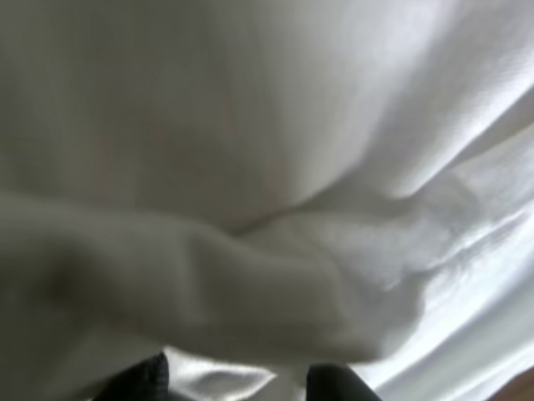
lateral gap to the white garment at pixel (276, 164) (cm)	right 1.0
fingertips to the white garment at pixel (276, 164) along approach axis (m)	0.008
